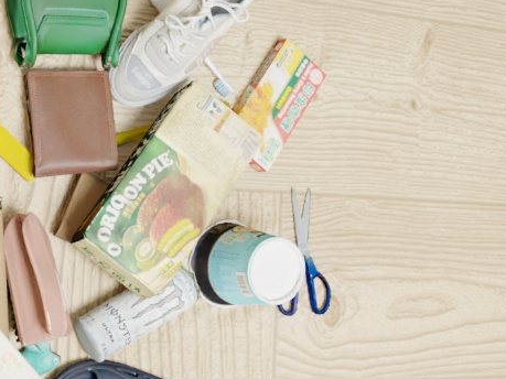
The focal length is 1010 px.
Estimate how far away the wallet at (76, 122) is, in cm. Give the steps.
Opposite edges: (69, 69), (69, 174)
True size parallel to the image plane ≈ 12.0 cm
Size in the image = 174 - 69 = 105 px
Depth = focal length × true size / size in the image = 1010 × 12.0 / 105 = 115.4 cm
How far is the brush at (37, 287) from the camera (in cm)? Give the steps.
Opposite edges: (22, 214), (46, 341)
True size parallel to the image plane ≈ 14.4 cm
Size in the image = √((46 - 22)² + (341 - 214)²) = 129 px
Depth = focal length × true size / size in the image = 1010 × 14.4 / 129 = 112.7 cm
